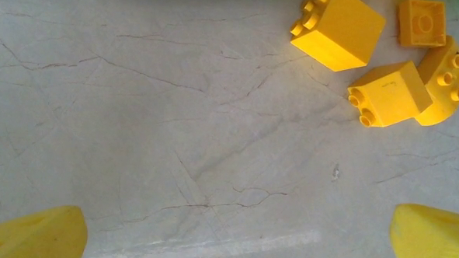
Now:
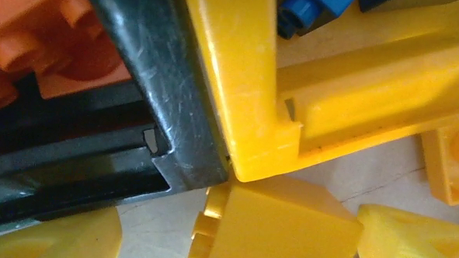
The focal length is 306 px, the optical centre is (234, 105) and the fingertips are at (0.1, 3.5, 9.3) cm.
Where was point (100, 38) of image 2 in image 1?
out of view
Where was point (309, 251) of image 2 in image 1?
[363, 24]
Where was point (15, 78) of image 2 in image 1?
out of view
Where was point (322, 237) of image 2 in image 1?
[369, 19]
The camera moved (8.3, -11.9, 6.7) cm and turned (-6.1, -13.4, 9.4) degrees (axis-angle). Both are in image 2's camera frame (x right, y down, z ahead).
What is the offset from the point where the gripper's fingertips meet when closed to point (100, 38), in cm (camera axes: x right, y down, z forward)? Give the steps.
In image 1: out of view, so can't triangulate
Estimated depth ≈ 8.1 cm
Right of the camera = (x - centre x) * depth / focal length = (100 - 234) * 8.1 / 306 = -3.5 cm
Down from the camera = (y - centre y) * depth / focal length = (38 - 105) * 8.1 / 306 = -1.8 cm
Offset = (right, down, depth) - fingertips = (-3.5, -1.8, 8.1) - (0.1, 3.5, 9.3) = (-3.6, -5.3, -1.2) cm
Between the fingers? no
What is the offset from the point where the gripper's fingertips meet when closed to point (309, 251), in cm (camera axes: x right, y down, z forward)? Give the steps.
In image 1: (363, 24)
Lens distortion: small
Without the rotation = (363, 24) rotated by (6.1, 13.4, -9.4) degrees = (444, -57)
Disparity in y = -57 - 251 = -308 px
Pixels from centre = -57 - 105 = -162 px
Depth = (focal length * move down - pixels from centre * move ahead) / disparity = (306 * (-11.9) - (-162) * 6.7) / (-308) = (-3641.4 - (-1085.4)) / (-308) = -2556 / (-308) = 8.3 cm
Right of the camera = (x - centre x) * depth / focal length = (309 - 234) * 8.3 / 306 = 2.0 cm
Down from the camera = (y - centre y) * depth / focal length = (251 - 105) * 8.3 / 306 = 4.0 cm
Offset = (right, down, depth) - fingertips = (2.0, 4.0, 8.3) - (0.1, 3.5, 9.3) = (1.9, 0.5, -1.0) cm
Between the fingers? yes
